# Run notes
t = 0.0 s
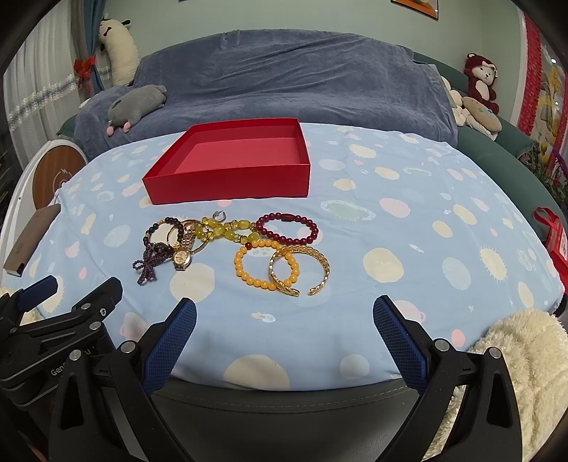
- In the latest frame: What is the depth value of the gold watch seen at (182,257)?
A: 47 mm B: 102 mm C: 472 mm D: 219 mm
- D
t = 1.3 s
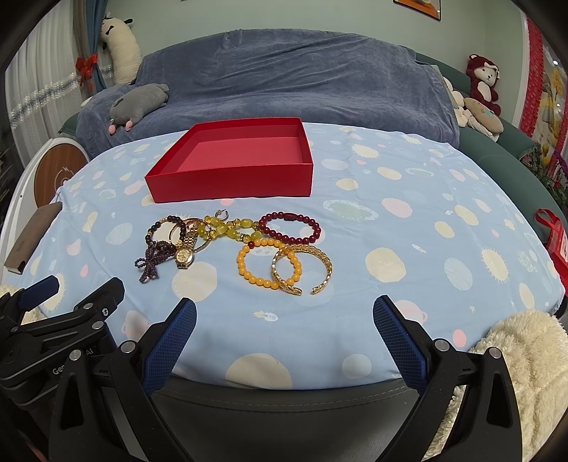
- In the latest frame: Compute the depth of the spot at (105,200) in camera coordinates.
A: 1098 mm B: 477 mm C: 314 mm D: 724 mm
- C
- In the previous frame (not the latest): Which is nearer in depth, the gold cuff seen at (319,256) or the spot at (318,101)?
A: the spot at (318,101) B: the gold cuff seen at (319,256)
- B
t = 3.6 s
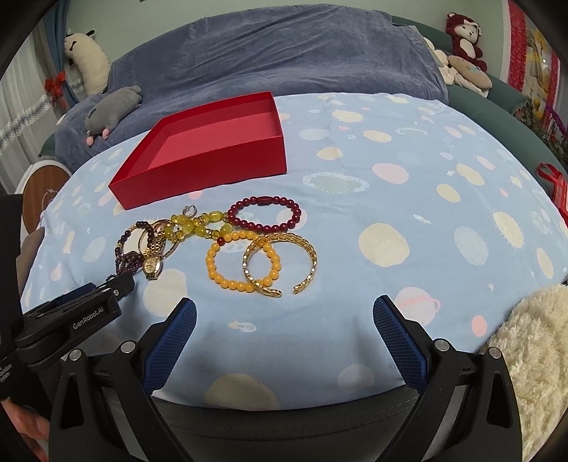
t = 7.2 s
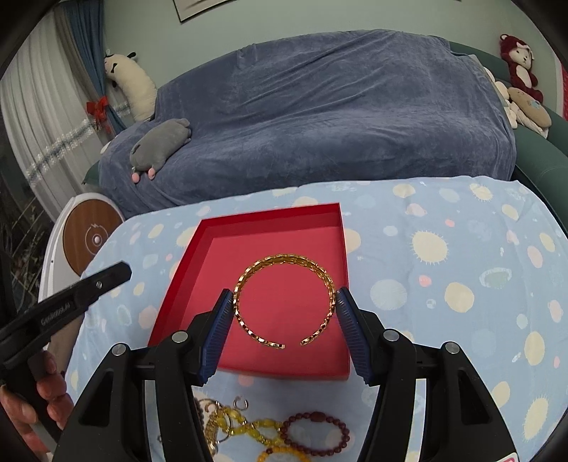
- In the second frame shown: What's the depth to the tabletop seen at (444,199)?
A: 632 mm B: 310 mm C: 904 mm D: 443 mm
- B
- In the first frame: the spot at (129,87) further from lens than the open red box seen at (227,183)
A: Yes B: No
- A
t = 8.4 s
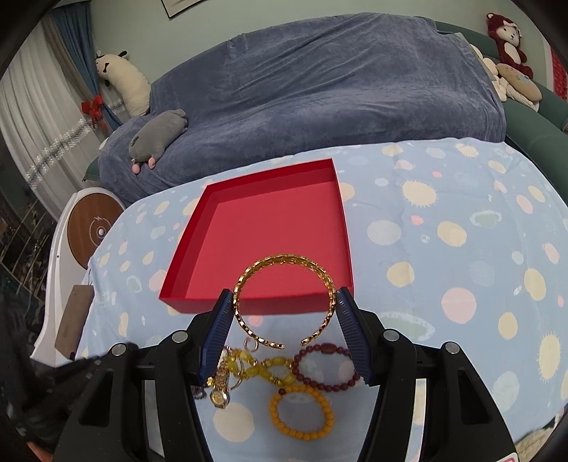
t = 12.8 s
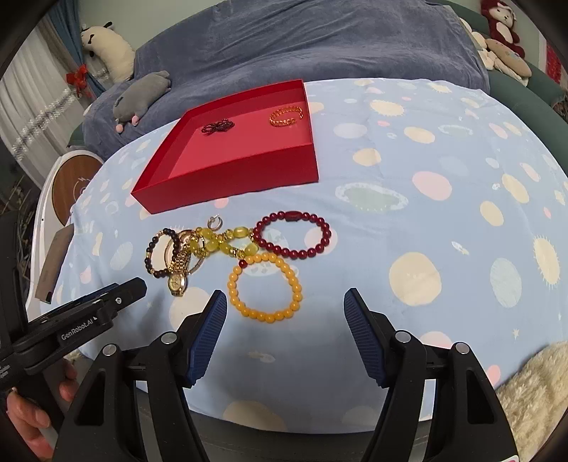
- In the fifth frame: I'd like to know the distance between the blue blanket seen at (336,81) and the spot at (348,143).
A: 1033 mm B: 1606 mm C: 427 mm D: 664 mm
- C
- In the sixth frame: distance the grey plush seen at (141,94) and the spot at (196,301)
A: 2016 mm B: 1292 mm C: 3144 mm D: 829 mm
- B
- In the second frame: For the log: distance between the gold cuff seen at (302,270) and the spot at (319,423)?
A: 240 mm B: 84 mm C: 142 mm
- C
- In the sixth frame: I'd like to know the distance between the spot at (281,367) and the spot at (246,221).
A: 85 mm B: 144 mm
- B
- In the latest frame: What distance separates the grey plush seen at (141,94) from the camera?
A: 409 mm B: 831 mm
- B
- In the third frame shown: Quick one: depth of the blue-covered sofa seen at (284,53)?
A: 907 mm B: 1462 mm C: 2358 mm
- A
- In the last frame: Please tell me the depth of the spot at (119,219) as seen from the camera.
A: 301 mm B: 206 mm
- A
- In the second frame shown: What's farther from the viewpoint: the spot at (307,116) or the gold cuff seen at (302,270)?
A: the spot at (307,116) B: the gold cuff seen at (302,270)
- A
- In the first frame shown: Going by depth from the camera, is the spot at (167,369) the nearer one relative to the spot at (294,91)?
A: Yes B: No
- A
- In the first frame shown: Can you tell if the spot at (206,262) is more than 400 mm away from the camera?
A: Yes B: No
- B
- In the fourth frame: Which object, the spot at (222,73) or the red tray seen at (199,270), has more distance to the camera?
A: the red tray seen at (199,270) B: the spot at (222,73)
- B
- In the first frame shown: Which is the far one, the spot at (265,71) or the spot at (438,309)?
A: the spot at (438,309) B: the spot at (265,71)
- B
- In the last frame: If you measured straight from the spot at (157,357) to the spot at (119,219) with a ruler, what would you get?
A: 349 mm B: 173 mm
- A
